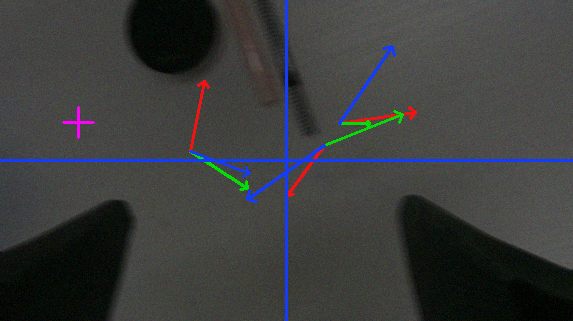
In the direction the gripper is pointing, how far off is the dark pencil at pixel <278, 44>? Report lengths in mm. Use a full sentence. The fingertips would come level with the dark pencil at pixel <278, 44> after a forward move of 180 millimeters.
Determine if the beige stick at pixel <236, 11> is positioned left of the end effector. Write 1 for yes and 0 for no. 1
